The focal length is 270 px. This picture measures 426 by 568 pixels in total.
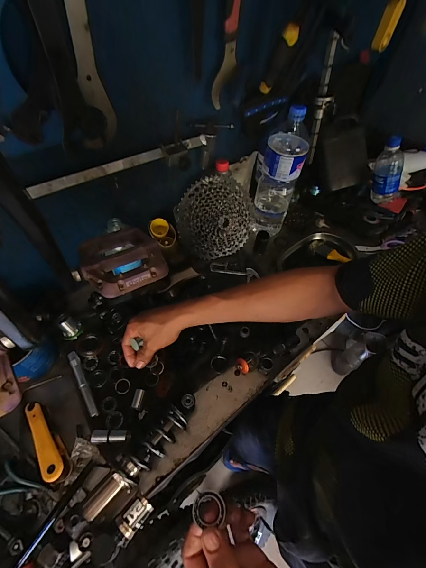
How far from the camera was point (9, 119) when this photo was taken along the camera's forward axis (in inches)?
13.39

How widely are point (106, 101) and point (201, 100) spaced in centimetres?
20.3

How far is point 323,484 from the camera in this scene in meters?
0.310

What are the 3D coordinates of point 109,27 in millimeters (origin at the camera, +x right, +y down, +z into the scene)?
(-163, -403, 428)

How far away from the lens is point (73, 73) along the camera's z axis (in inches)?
14.08

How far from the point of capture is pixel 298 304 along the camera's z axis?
0.418 metres

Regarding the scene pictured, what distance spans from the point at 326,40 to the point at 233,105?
0.735ft

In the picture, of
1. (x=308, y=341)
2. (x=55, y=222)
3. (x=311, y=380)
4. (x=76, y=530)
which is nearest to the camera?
(x=76, y=530)

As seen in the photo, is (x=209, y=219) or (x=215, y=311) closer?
(x=215, y=311)

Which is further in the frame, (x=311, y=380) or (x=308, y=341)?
(x=311, y=380)

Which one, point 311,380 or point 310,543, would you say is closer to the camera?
point 310,543

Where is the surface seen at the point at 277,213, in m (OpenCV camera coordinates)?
(0.174, -0.190, 0.735)

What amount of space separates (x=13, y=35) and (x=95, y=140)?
0.468 ft

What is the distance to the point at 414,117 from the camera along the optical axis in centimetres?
79.8

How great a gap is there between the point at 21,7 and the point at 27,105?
0.093 m

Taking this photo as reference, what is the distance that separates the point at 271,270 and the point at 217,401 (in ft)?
1.118

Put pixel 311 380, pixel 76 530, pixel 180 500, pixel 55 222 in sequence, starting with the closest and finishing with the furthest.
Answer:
pixel 76 530 → pixel 55 222 → pixel 180 500 → pixel 311 380

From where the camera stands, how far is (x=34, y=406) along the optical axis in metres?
0.448

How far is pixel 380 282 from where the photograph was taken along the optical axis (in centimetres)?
30.6

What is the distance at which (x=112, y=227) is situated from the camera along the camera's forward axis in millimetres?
524

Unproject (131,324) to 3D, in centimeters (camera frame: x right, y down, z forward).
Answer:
(-13.8, 6.8, 45.9)

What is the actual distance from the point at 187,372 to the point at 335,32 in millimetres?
733

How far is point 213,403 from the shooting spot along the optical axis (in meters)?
0.497
